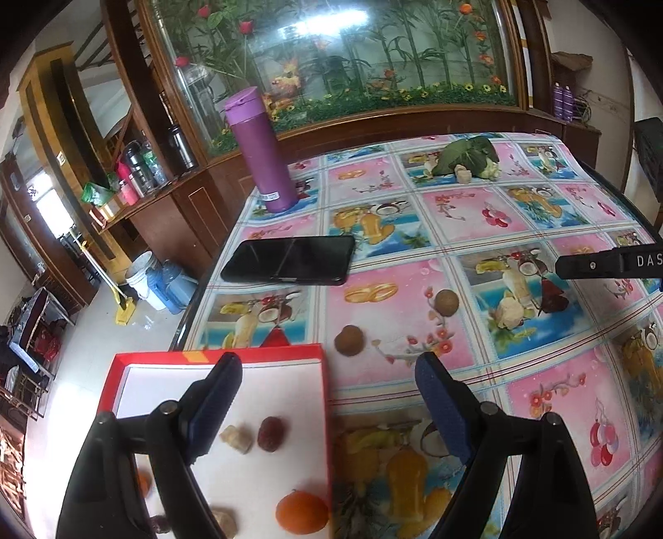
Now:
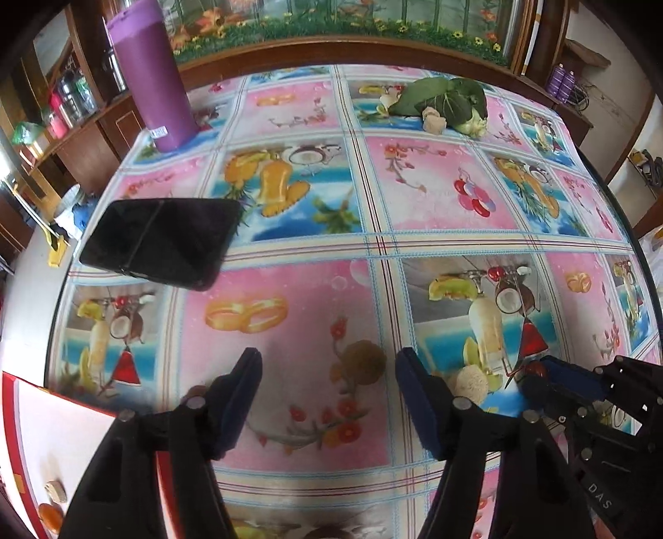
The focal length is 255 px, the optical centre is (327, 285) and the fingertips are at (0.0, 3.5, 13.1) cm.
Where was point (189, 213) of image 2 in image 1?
[319, 243]
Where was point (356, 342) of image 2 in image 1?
[441, 297]
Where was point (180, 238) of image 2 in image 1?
[317, 257]
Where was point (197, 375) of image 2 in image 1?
[341, 330]
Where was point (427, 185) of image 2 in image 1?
[465, 216]
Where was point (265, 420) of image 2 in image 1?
[392, 347]
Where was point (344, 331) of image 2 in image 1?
[432, 293]
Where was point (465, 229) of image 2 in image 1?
[493, 235]
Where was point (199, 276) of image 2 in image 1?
[338, 275]
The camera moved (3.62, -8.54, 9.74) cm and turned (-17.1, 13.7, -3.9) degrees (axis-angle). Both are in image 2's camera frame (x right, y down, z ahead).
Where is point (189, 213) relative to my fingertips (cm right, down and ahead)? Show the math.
Same point in image 1: (319, 243)
Lens distortion: too large to triangulate
Depth ≈ 17.6 cm
Right of the camera ≈ -11.0 cm
Down from the camera ≈ -5.7 cm
Offset = (right, down, depth) - fingertips = (-11.0, -5.7, 17.6) - (0.0, 3.5, 13.1) = (-11.0, -9.2, 4.5) cm
Between the fingers? no
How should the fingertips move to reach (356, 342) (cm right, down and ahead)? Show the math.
Same point in image 1: (441, 297)
Lens distortion: small
Without the rotation = (441, 297) rotated by (17.1, -13.7, 3.9) degrees = (377, 227)
Disparity in y = 227 - 342 = -115 px
Pixels from centre = 227 - 285 = -58 px
Depth = (focal length × move down - pixels from centre × move ahead) / disparity = (255 × (-8.54) - (-58) × 9.74) / (-115) = (-2177.7 - (-564.92)) / (-115) = -1612.78 / (-115) = 14.0 cm
Right of the camera = (x - centre x) × depth / focal length = (356 - 327) × 14.0 / 255 = 1.6 cm
Down from the camera = (y - centre y) × depth / focal length = (342 - 285) × 14.0 / 255 = 3.1 cm
Offset = (right, down, depth) - fingertips = (1.6, 3.1, 14.0) - (0.0, 3.5, 13.1) = (1.6, -0.4, 0.9) cm
Between the fingers? maybe
